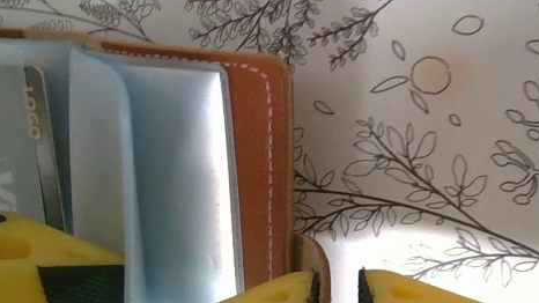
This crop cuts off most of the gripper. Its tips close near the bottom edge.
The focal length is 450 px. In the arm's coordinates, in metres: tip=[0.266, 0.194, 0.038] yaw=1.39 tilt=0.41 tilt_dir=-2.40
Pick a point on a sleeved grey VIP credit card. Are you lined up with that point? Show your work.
Sleeved grey VIP credit card: pixel (8, 156)
Going straight down, the gripper lands at: (371, 235)
Gap right in the picture: about -0.110 m
Gap up in the picture: about 0.018 m
Picture right, in the arm's axes = (cos(yaw), sin(yaw)) = (cos(1.39), sin(1.39)) = (0.180, 0.984)
Picture up, in the arm's axes = (-sin(yaw), cos(yaw)) = (-0.984, 0.180)
Move = gap right * picture right + gap up * picture up = -0.110 * (0.180, 0.984) + 0.018 * (-0.984, 0.180) = (-0.038, -0.105) m
New position = tip + move = (0.266, 0.194) + (-0.038, -0.105) = (0.228, 0.089) m
Distance to move = sqrt((-0.038)^2 + (-0.105)^2) = 0.112 m
Lined up (within 0.02 m)? 0.112 >= 0.02, so no
